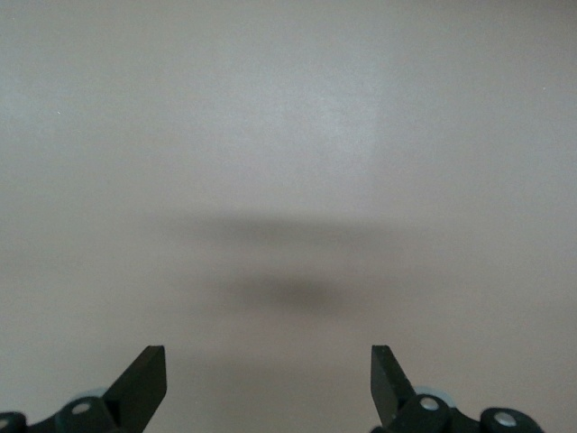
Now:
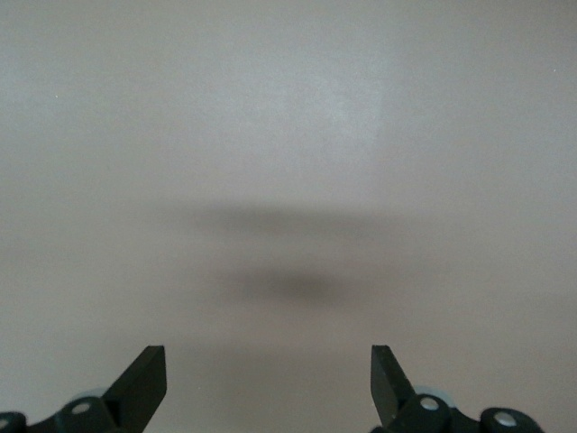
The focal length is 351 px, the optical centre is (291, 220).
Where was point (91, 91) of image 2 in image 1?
[93, 107]
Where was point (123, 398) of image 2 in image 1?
on the gripper
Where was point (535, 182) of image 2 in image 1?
[527, 196]
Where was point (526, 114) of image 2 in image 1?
[518, 130]
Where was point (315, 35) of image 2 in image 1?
[311, 54]
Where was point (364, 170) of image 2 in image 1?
[360, 184]
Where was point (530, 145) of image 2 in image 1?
[522, 160]
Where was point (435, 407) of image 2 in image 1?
on the gripper
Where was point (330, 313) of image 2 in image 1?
[327, 326]
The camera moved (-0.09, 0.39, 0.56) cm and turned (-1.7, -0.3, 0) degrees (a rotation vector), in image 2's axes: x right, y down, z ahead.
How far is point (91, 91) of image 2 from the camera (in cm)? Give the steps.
In image 1: (93, 107)
Lens distortion: small
With the camera's turn undone = (93, 107) rotated by (1.7, 0.3, 0) degrees = (93, 96)
Shift in y = 96 − 91 = 5 px, too small to triangulate
Depth by eye ≈ 41.0 cm
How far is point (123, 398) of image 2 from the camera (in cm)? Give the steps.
In image 1: it moves with the camera, so can't triangulate
Depth by eye ≈ 11.4 cm
